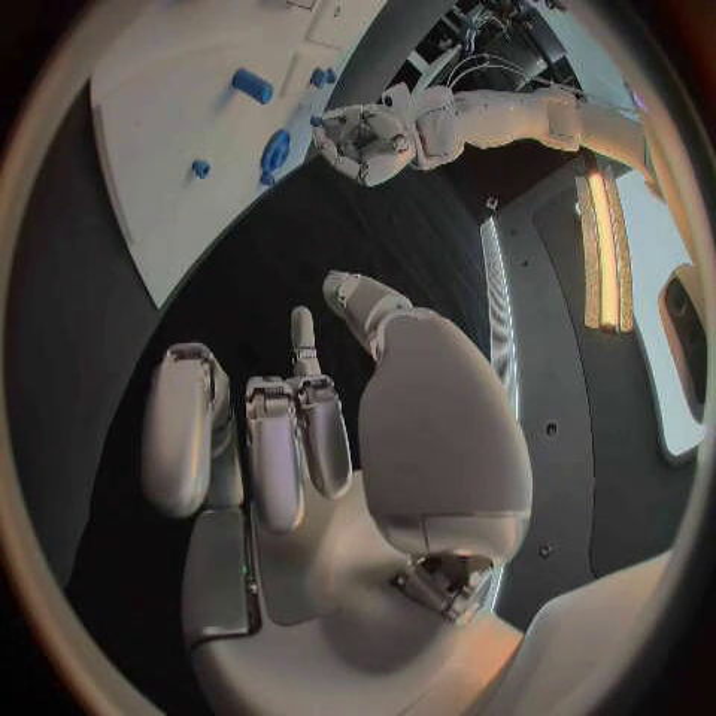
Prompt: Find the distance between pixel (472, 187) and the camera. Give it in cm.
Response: about 188.8 cm

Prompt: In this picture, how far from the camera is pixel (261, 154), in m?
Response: about 0.213 m

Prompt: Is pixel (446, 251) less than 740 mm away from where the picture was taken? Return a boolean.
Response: false

